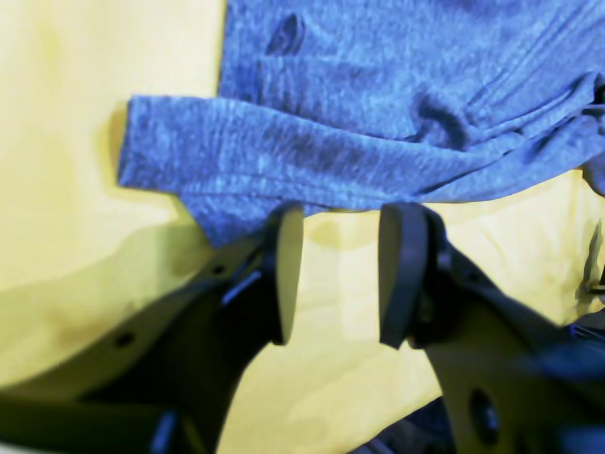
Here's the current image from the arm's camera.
As far as I can tell, the surface at (90, 82) is 11.9 centimeters from the camera.
When the surface at (583, 256) and the surface at (196, 328) are compared by camera distance, the farther is the surface at (583, 256).
The front-to-back separation from the surface at (413, 243) back to the surface at (108, 307) is 4.9 centimeters.
Between the surface at (426, 373) and the surface at (87, 41), the one more in the foreground is the surface at (87, 41).
From the surface at (87, 41) to the surface at (583, 256) it is 61.0 centimeters.
The surface at (108, 307) and the surface at (90, 82) are 7.7 centimeters apart.
